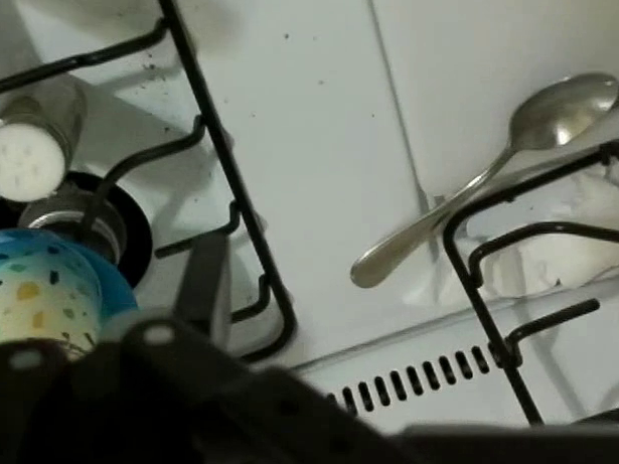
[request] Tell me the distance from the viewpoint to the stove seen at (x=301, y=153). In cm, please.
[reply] roughly 42.5 cm
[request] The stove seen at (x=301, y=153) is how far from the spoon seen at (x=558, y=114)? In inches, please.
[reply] roughly 5.7 in
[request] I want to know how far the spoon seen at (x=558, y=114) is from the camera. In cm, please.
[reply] roughly 40.7 cm
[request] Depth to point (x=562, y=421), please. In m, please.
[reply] roughly 0.503 m
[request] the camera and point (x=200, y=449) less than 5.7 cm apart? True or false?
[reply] false
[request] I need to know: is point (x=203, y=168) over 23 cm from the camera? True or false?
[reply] true
